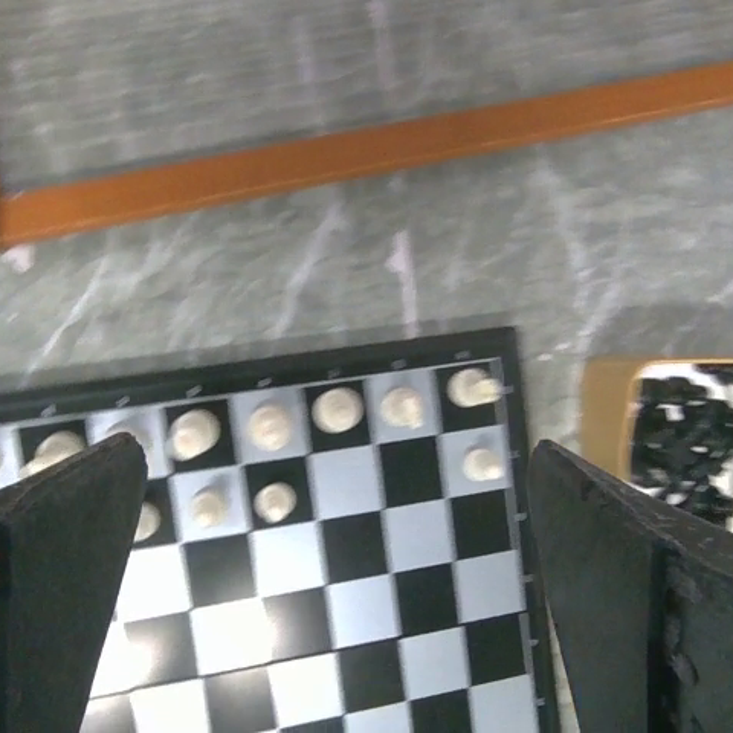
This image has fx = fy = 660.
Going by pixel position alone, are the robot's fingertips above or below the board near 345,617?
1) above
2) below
1) above

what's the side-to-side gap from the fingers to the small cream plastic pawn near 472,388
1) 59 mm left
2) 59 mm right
2) 59 mm right

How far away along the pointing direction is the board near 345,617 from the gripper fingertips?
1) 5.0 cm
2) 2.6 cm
2) 2.6 cm

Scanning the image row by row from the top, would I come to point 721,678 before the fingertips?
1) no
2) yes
1) no

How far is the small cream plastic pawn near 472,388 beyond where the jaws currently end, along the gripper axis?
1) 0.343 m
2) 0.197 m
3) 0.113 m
3) 0.113 m

